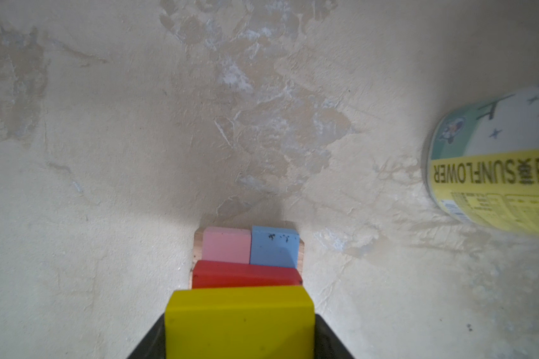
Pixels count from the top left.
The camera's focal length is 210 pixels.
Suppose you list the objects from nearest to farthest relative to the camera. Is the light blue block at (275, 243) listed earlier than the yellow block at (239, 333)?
no

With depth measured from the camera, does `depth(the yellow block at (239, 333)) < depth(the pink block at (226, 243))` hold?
yes

